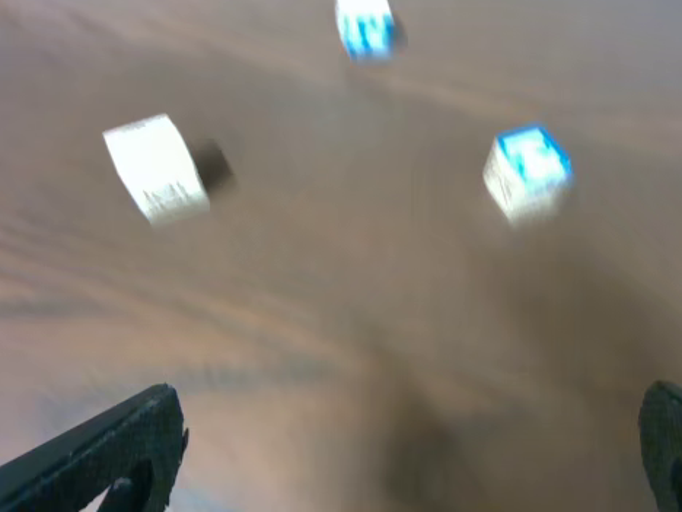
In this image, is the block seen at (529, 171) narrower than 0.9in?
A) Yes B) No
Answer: B
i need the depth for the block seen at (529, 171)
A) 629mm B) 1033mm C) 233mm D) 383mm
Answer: C
